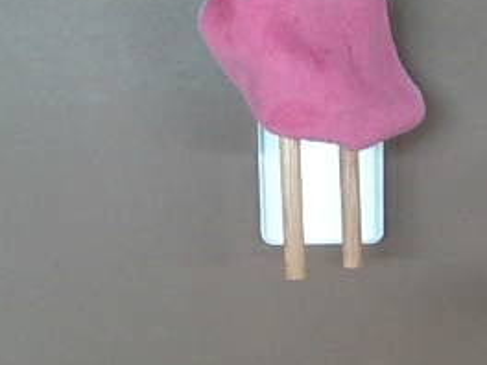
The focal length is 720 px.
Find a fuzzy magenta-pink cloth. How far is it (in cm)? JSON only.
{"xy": [299, 37], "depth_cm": 46.7}
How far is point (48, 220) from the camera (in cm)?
62.6
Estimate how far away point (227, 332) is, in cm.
63.9
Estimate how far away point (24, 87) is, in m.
0.61
